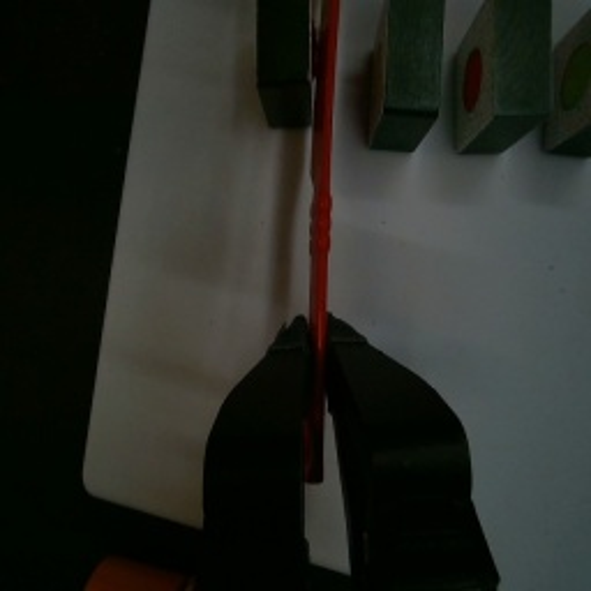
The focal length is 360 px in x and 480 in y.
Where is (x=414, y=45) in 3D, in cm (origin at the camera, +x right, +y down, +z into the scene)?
(4.4, -7.0, 13.4)

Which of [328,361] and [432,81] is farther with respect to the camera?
[432,81]

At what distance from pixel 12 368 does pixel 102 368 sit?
0.05 metres

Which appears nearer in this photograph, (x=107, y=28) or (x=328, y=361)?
(x=328, y=361)

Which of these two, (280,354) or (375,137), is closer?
(280,354)

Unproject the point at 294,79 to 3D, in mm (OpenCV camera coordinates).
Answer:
(-1, -62, 138)

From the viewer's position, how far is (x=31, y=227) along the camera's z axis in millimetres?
182

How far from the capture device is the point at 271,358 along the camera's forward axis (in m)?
0.10

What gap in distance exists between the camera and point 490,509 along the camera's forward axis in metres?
0.18

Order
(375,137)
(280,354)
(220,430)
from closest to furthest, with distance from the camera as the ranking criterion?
(220,430) < (280,354) < (375,137)

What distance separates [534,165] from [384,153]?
74 millimetres

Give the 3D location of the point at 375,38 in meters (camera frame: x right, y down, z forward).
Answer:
(0.038, -0.094, 0.174)

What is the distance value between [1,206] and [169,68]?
10.1cm

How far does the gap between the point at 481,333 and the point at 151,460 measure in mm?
174

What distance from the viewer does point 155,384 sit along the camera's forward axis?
0.18 m

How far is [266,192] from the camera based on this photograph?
179 millimetres

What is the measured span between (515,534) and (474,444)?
1.60 inches

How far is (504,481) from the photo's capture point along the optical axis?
180mm

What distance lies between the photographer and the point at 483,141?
15.7 centimetres

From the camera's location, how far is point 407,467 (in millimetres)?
71

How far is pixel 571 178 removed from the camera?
0.17 metres

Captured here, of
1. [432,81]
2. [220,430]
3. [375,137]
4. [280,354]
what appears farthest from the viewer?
[375,137]

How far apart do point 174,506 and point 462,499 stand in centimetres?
15.7
